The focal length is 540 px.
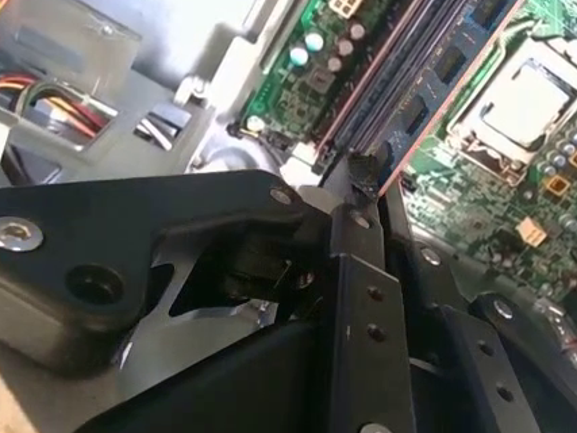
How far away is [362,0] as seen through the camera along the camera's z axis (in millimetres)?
239

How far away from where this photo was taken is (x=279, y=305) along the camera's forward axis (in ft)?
0.371

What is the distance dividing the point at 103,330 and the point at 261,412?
0.022 m

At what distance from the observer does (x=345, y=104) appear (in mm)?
246

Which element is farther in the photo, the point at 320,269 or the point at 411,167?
the point at 411,167

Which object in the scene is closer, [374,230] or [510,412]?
[510,412]

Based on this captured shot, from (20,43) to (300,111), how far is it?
123 millimetres

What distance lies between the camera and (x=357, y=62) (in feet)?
0.822

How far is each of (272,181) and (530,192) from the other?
218mm

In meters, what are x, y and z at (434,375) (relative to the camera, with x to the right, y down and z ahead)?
(0.024, 0.026, 0.087)

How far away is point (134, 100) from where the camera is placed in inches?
9.79

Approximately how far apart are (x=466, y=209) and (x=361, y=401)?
0.808 feet

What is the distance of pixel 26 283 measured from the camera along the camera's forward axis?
0.068 meters

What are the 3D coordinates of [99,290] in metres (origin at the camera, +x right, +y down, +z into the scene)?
(-0.025, 0.010, 0.074)

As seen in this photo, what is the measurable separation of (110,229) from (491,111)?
22.7 cm

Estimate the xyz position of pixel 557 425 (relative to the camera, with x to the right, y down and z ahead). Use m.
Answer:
(0.047, 0.037, 0.088)

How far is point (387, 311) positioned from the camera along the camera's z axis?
89 mm

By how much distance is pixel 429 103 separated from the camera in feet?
0.453

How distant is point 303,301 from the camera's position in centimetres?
10.5

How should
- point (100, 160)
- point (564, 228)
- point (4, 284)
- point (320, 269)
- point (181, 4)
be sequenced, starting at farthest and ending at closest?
point (564, 228)
point (181, 4)
point (100, 160)
point (320, 269)
point (4, 284)

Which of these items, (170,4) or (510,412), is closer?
(510,412)

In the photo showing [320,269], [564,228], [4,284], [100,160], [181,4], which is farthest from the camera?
[564,228]
